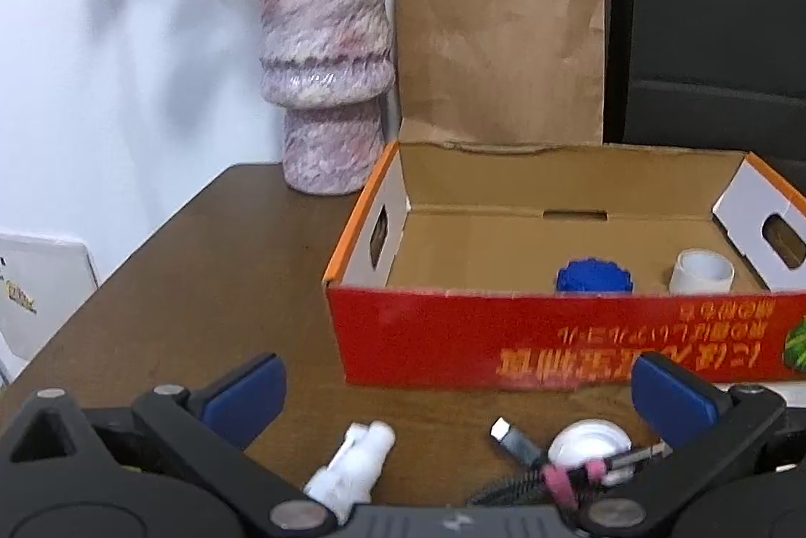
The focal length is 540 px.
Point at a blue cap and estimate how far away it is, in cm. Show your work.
Location: (581, 274)
Opposite edges: (557, 275), (630, 275)
Span in the image = 630 - 557 = 73 px
True span ~ 5.3 cm
Distance from the camera = focal length * true span / span in the image = 540 * 5.3 / 73 = 39.2 cm
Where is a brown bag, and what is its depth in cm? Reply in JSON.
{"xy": [497, 4], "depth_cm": 48.5}
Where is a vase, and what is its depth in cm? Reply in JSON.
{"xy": [326, 63], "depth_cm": 46.3}
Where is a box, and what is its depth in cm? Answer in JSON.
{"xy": [452, 250], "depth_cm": 44.0}
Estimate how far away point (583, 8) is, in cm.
47.9
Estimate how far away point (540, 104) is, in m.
0.51
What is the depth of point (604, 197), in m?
0.48
